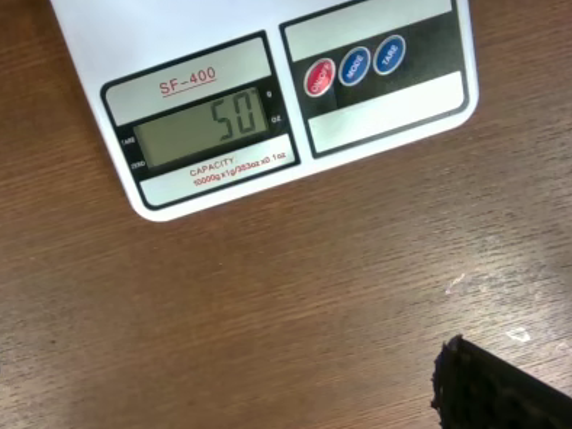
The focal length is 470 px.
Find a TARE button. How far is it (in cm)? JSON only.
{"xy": [354, 67], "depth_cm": 18.7}
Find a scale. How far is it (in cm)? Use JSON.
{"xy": [273, 53], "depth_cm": 18.3}
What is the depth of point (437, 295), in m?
0.230
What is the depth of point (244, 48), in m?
0.182
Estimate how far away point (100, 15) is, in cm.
17.5
